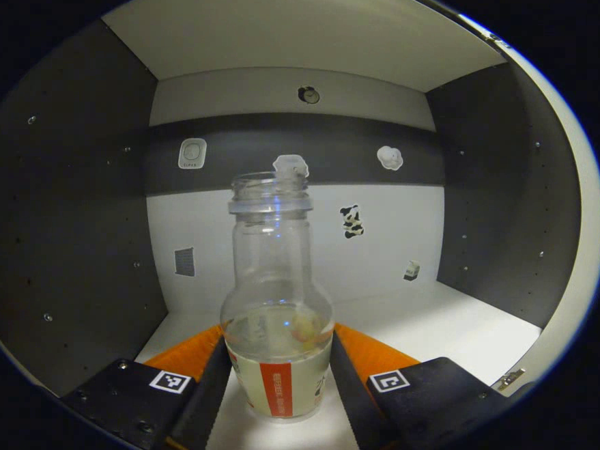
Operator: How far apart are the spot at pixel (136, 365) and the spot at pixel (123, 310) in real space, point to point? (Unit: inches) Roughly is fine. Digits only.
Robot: 6
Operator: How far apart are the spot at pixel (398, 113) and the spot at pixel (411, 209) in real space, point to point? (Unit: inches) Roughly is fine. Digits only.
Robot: 7
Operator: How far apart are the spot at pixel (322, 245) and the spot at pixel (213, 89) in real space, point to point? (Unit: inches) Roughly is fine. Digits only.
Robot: 12
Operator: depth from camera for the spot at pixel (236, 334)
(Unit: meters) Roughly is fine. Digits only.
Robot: 0.09
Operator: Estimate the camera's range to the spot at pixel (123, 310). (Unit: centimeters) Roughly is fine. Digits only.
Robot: 15
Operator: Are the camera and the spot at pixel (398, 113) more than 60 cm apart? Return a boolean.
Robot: False
